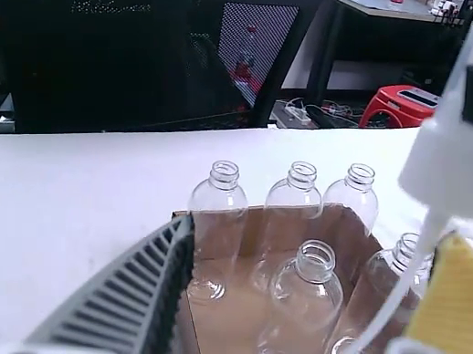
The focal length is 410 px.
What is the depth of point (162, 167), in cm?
45.7
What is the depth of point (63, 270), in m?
0.321
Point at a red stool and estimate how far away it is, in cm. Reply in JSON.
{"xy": [407, 105], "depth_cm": 155.6}
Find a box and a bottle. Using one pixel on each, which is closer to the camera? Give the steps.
Box: pixel (225, 327), depth ≈ 29.3 cm
Bottle: pixel (306, 295), depth ≈ 22.1 cm
Comparison: 22.1 < 29.3
Answer: bottle
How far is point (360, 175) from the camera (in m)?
0.293
